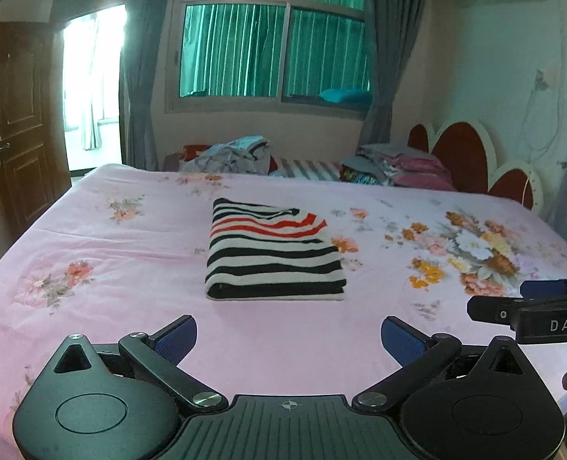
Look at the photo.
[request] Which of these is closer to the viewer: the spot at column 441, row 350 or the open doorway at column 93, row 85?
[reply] spot at column 441, row 350
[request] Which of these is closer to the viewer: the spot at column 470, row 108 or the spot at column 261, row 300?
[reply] spot at column 261, row 300
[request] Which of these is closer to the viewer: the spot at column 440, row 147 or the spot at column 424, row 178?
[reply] spot at column 424, row 178
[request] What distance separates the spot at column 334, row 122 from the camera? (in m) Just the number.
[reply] 2.15
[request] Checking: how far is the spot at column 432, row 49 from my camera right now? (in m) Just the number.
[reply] 1.82
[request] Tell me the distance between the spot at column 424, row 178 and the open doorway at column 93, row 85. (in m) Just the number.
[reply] 3.96
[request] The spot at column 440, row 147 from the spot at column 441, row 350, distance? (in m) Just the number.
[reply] 2.14
